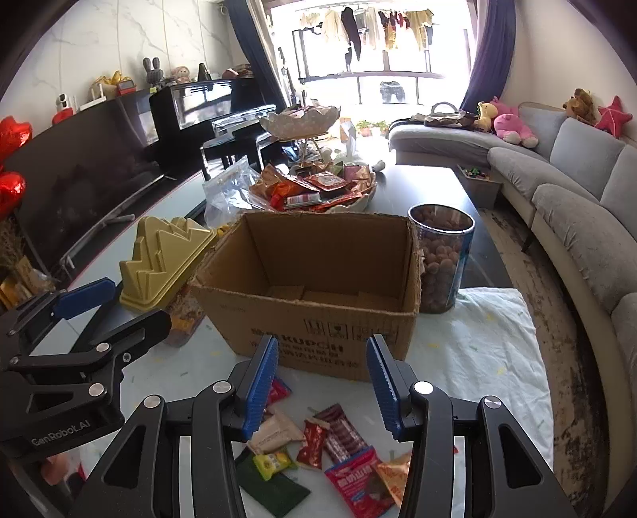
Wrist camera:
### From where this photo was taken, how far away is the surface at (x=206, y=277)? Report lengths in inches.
10.5 in

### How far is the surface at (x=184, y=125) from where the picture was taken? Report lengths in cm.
133.3 cm

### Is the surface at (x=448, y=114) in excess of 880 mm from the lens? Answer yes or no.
yes

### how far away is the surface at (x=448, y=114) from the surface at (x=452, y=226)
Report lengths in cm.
202.6 cm

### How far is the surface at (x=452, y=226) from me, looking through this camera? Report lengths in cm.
32.4 cm

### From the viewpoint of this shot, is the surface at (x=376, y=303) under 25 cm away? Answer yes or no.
no

